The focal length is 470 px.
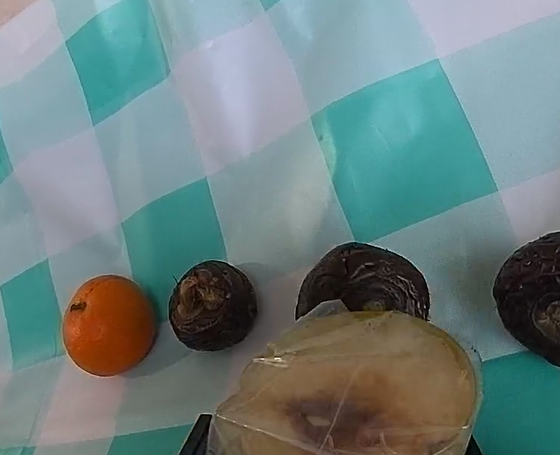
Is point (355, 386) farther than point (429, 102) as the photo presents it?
No

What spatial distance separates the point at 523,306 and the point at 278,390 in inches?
2.69

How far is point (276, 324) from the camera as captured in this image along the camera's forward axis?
178 mm

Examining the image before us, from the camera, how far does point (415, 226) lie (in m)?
0.165

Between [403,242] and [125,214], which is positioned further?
[125,214]

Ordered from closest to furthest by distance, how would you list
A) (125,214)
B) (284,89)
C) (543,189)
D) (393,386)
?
(393,386) → (543,189) → (284,89) → (125,214)

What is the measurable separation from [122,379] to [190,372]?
0.130ft

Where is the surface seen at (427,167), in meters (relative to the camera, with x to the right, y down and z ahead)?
(0.053, -0.023, 0.165)

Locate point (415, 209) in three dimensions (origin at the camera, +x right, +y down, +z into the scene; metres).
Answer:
(0.049, -0.007, 0.166)

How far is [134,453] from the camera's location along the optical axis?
162 millimetres

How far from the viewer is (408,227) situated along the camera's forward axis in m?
0.166

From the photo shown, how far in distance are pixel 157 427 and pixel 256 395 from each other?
0.084 m

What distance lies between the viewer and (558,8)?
14.1 cm

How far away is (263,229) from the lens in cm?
19.8

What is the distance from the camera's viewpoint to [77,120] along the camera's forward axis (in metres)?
0.239

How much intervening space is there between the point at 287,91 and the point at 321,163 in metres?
0.036

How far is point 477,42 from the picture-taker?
6.16 inches

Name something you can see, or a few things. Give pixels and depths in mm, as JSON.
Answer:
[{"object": "orange", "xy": [108, 325], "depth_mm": 187}]
